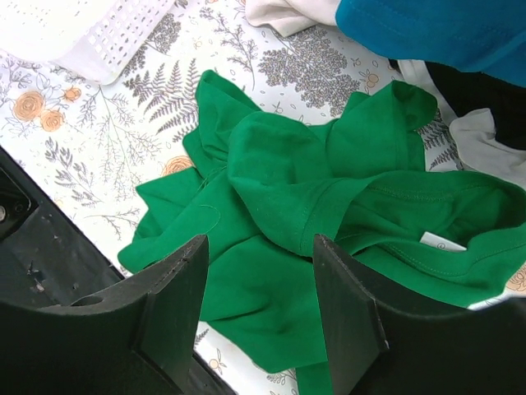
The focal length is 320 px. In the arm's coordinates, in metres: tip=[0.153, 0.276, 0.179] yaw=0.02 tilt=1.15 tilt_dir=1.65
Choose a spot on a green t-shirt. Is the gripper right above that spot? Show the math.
Green t-shirt: at (279, 206)
Going straight down, the gripper lands at: (277, 260)
Offset right in the image ~ 0.005 m
Offset up in the image ~ 0.030 m
Image right, in the arm's axes = (cos(yaw), sin(yaw)) = (cos(0.02), sin(0.02)) = (1.000, 0.020)
Image up, in the arm's axes = (-sin(yaw), cos(yaw)) = (-0.020, 1.000)
Move = offset right * image right + offset up * image up = 0.005 * (1.000, 0.020) + 0.030 * (-0.020, 1.000) = (0.004, 0.030) m
New position = tip + move = (0.153, 0.276) + (0.004, 0.030) = (0.157, 0.306) m
Length of the move = sqrt(0.004**2 + 0.030**2) = 0.030 m
Lined up (within 0.02 m)? 0.030 >= 0.02, so no
